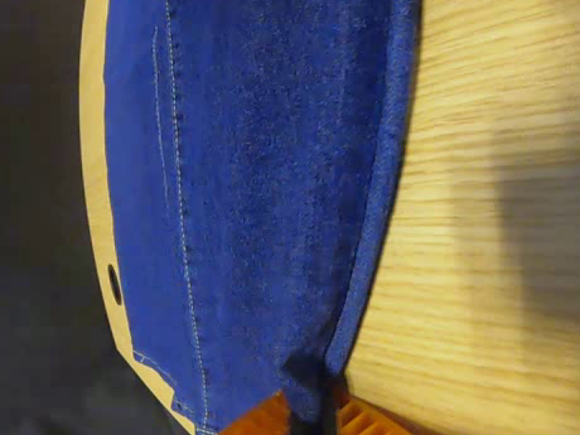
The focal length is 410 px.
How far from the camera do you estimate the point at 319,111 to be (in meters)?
0.103

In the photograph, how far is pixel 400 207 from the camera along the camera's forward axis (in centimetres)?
9.7

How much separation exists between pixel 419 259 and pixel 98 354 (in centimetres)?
66.2

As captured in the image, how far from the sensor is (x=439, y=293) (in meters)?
0.091

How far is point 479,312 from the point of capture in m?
0.083

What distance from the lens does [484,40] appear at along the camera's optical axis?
0.070 meters

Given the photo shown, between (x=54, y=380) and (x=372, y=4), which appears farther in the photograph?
(x=54, y=380)

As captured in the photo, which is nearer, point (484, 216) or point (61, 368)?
point (484, 216)

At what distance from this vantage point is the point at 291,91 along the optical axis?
10.9cm

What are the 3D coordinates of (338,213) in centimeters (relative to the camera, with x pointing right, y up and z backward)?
(1.3, 0.1, -10.7)

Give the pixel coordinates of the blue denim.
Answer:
(262, 116)

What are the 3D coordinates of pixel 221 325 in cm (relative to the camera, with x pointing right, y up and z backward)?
(-3.0, -5.4, -16.9)

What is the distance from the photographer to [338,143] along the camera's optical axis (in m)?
0.101

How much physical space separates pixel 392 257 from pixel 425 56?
2.27 inches

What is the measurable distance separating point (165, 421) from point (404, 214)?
2.092ft

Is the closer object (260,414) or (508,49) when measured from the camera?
(508,49)

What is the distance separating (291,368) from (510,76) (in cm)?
11.6

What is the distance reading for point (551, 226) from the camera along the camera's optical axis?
0.067m
